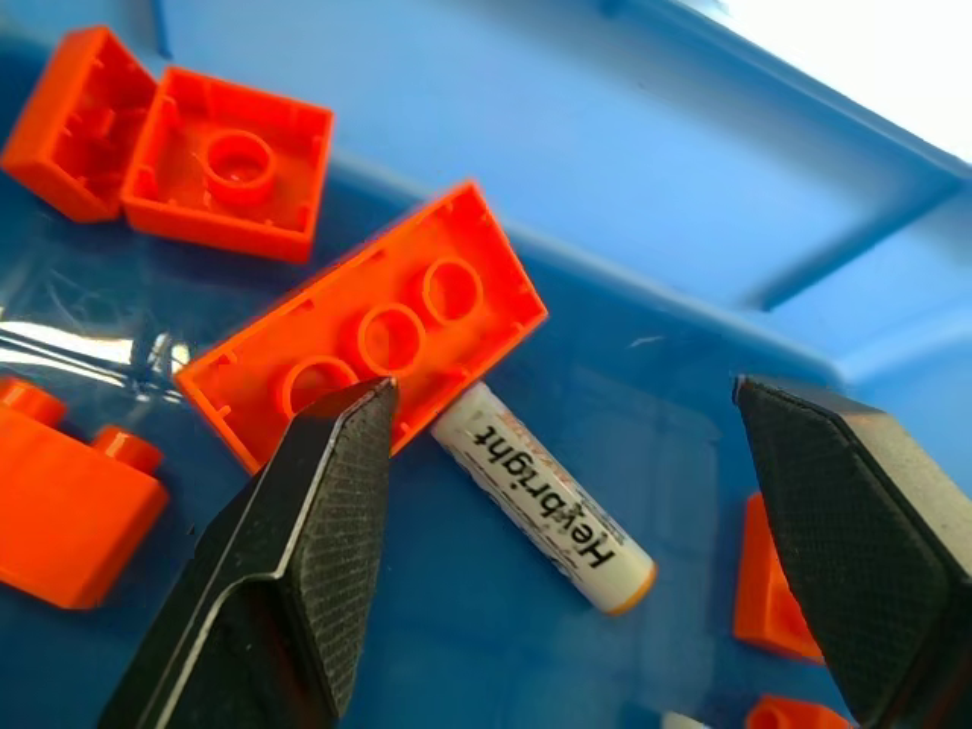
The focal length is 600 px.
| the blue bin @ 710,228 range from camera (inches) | 5 |
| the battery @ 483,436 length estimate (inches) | 2 |
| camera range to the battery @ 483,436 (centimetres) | 11 |
